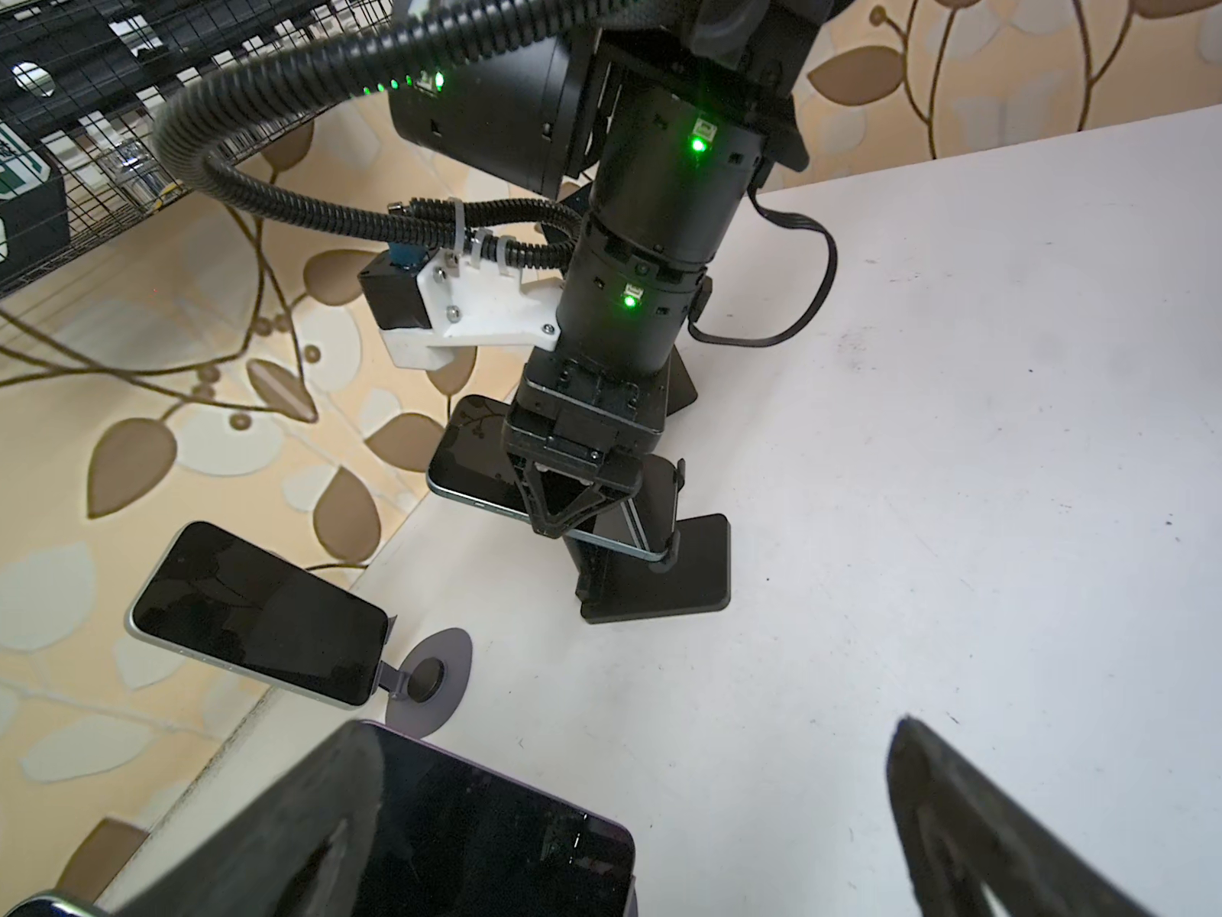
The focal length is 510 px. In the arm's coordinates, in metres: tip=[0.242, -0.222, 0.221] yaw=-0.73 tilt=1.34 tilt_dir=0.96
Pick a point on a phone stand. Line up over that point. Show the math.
Phone stand: at (425, 685)
Where the gripper would land: below the picture
Gap right in the picture ~ -0.277 m
Gap up in the picture ~ 0.159 m
Picture right, in the arm's axes = (cos(yaw), sin(yaw)) = (cos(-0.73), sin(-0.73)) = (0.745, -0.667)
Picture up, in the arm's axes = (-sin(yaw), cos(yaw)) = (0.667, 0.745)
Move = gap right * picture right + gap up * picture up = -0.277 * (0.745, -0.667) + 0.159 * (0.667, 0.745) = (-0.100, 0.303) m
Goal = tip + move = (0.242, -0.222) + (-0.100, 0.303) = (0.142, 0.081) m
Distance to move = sqrt((-0.100)**2 + 0.303**2) = 0.319 m
Lined up before moving (within 0.02 m)? 0.319 >= 0.02, so no
